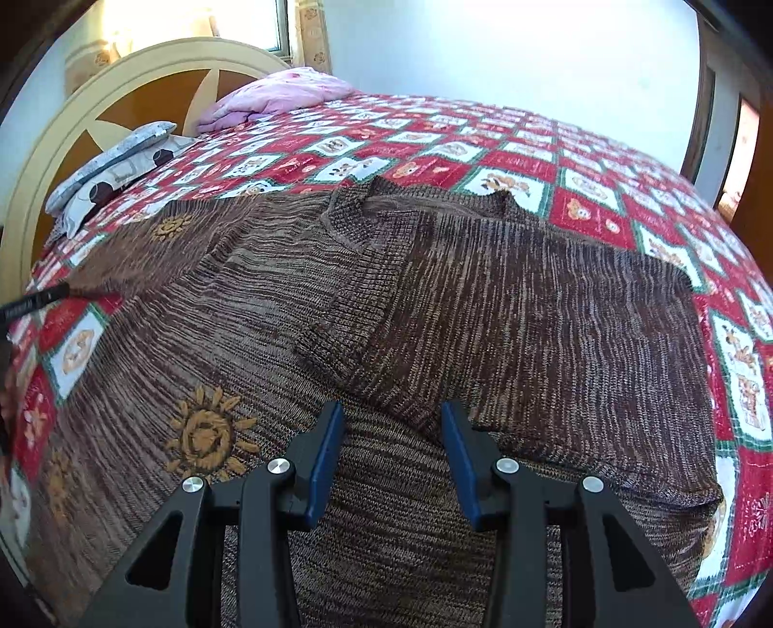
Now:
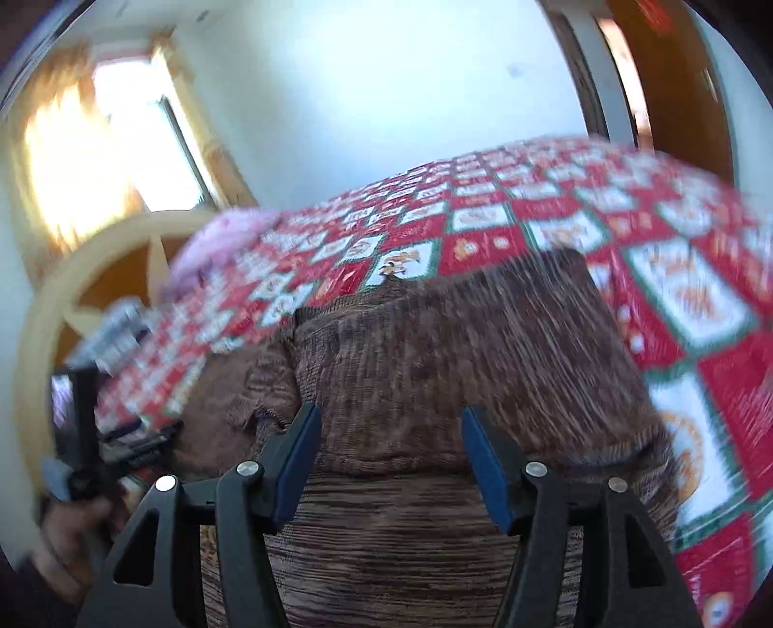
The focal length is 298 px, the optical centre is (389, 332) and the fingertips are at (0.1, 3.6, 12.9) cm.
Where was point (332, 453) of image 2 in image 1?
[404, 389]
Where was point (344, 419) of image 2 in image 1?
[431, 344]
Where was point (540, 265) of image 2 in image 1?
[663, 277]
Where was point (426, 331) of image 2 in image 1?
[550, 279]
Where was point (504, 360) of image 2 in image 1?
[624, 354]
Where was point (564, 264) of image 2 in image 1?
[678, 290]
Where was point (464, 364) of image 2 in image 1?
[585, 338]
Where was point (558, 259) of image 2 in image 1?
[676, 281]
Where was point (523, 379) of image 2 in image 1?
[636, 385]
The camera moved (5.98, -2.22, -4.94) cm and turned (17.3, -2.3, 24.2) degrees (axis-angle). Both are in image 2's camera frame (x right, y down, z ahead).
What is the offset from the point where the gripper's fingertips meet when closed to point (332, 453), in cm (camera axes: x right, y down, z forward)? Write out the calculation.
In image 1: (404, 389)
Lens distortion: small
With the camera's turn undone = (404, 389) rotated by (-17.3, 2.3, -24.2) degrees = (463, 473)
Shift in x = 463 - 332 = 131 px
Pixels from centre = 463 - 389 = 74 px
Depth = (focal length * move right - pixels from centre * move ahead) / shift = (298 * 5.98 - 74 * (-4.94)) / 131 = (1782.04 - (-365.56)) / 131 = 2147.6 / 131 = 16.4 cm
Right of the camera: about -3.4 cm
Down from the camera: about 7.2 cm
From the fingertips = (right, down, depth) - fingertips = (-3.4, 7.2, 16.4) - (0.1, 3.6, 12.9) = (-3.5, 3.6, 3.5) cm
Between the fingers? no
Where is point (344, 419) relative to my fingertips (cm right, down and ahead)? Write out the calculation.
In image 1: (431, 344)
Lens distortion: small
With the camera's turn undone = (431, 344) rotated by (-17.3, 2.3, -24.2) degrees = (466, 413)
Shift in x = 466 - 344 = 122 px
Pixels from centre = 466 - 389 = 77 px
Depth = (focal length * move right - pixels from centre * move ahead) / shift = (298 * 5.98 - 77 * (-4.94)) / 122 = (1782.04 - (-380.38)) / 122 = 2162.42 / 122 = 17.7 cm
Right of the camera: about -2.8 cm
Down from the camera: about 5.4 cm
From the fingertips = (right, down, depth) - fingertips = (-2.8, 5.4, 17.7) - (0.1, 3.6, 12.9) = (-2.9, 1.8, 4.8) cm
Between the fingers? no
